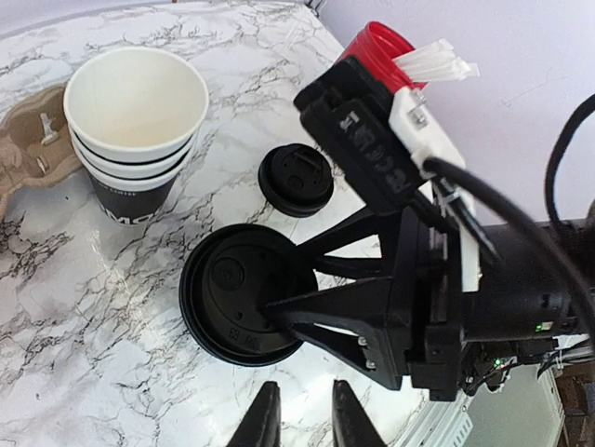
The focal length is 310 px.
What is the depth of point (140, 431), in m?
0.202
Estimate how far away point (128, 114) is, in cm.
19.5
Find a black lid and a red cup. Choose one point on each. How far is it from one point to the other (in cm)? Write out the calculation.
Black lid: at (244, 267), depth ~ 17.7 cm
Red cup: at (376, 46), depth ~ 30.4 cm
Difference in the image plane ~ 25.4 cm
Depth difference = 30.4 - 17.7 = 12.7 cm
Distance = sqrt(difference in the image plane**2 + depth difference**2) = sqrt(25.4**2 + 12.7**2) = 28.4 cm
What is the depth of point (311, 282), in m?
0.194
